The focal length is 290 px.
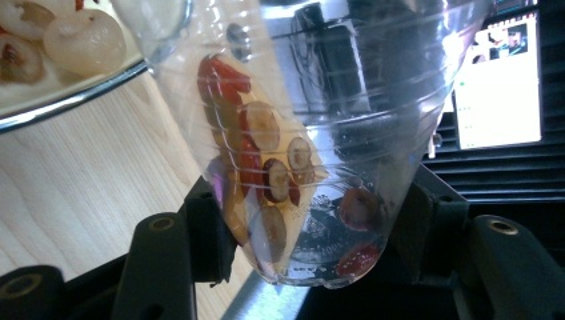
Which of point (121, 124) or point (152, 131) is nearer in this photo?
point (121, 124)

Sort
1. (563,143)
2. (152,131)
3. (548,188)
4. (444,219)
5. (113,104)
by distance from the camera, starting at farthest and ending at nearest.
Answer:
(548,188) > (563,143) > (152,131) > (113,104) > (444,219)

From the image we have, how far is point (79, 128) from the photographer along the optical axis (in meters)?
0.201

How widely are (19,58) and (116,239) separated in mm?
162

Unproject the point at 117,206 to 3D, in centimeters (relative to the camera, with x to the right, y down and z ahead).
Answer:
(-12.5, 3.5, 22.0)

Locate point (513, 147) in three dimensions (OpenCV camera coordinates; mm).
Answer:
(1424, -76, 1766)

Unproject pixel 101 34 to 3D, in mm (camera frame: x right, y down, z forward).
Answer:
(-57, -40, 91)

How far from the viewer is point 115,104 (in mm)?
224

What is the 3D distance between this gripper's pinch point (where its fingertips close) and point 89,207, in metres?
0.173

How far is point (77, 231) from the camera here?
19.6cm

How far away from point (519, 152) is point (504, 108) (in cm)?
34.8

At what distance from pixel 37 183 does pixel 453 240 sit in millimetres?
223

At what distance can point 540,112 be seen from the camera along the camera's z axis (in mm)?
1584

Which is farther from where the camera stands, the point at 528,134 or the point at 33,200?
the point at 528,134

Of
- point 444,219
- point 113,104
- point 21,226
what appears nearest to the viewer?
point 444,219

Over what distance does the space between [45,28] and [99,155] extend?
14.2cm

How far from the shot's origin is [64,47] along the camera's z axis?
0.285 feet

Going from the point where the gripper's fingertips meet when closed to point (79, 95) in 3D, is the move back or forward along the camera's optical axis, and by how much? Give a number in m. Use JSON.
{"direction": "back", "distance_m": 0.026}

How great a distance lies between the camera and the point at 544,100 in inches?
61.54

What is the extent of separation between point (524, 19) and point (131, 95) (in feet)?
6.275

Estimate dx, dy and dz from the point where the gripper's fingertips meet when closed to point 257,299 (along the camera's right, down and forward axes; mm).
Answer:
(-38, 163, 237)

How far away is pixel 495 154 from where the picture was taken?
1.830 meters

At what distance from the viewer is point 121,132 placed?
227 mm

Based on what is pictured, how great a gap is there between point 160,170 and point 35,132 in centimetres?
9.2

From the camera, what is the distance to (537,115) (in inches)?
62.52

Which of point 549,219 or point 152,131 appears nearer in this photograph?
point 152,131

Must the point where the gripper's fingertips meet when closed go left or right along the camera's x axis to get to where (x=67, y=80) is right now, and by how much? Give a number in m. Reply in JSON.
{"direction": "left", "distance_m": 0.077}
